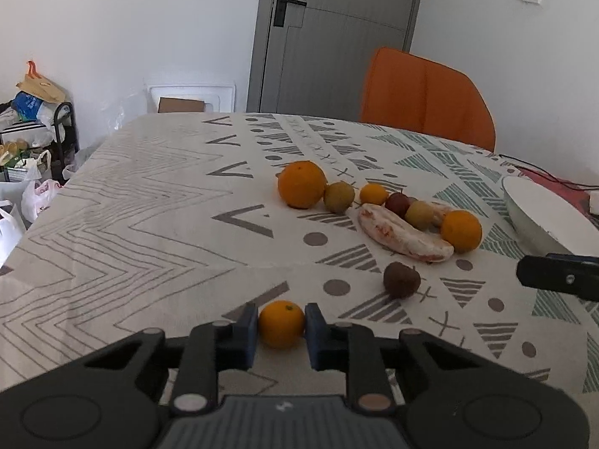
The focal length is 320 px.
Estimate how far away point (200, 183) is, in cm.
27.7
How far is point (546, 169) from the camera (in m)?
0.776
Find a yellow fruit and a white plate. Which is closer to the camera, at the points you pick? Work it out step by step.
Yellow fruit: pixel (282, 319), depth ≈ 13.1 cm
White plate: pixel (550, 225), depth ≈ 32.1 cm
Comparison: 13.1 < 32.1
Answer: yellow fruit
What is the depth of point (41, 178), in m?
1.127
